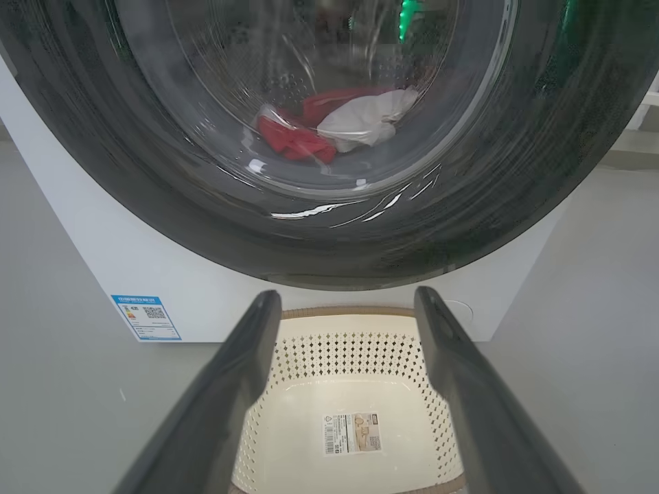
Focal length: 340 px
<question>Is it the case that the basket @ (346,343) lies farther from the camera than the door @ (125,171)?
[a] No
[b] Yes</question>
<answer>b</answer>
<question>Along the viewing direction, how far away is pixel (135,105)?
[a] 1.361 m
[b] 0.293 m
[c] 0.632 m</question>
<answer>b</answer>
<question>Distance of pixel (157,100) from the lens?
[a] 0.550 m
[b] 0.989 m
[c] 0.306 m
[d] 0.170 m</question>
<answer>c</answer>
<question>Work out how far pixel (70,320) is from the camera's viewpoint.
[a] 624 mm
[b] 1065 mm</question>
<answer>a</answer>
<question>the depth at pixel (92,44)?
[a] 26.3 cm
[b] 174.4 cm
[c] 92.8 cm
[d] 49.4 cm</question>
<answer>a</answer>
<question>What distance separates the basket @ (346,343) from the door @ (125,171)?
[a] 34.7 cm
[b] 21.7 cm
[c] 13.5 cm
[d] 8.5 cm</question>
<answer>a</answer>
